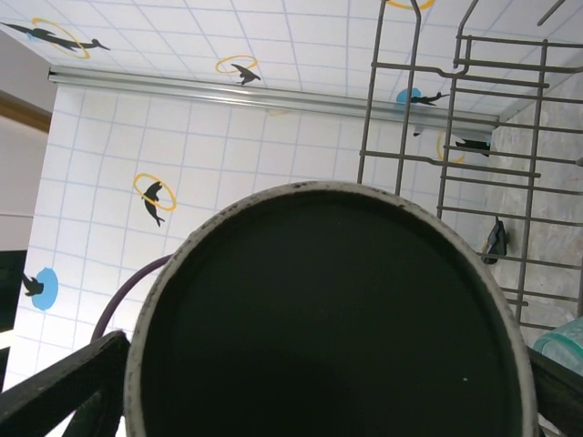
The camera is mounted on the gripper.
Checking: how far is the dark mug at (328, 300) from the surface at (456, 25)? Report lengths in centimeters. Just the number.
48.8

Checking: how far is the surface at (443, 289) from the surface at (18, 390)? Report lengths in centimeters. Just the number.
8.8

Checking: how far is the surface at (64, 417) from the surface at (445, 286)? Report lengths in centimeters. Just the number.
8.4

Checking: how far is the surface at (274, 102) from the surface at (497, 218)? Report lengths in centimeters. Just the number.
46.8

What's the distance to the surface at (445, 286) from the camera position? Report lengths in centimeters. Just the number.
8.3

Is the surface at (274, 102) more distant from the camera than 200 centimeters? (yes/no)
No

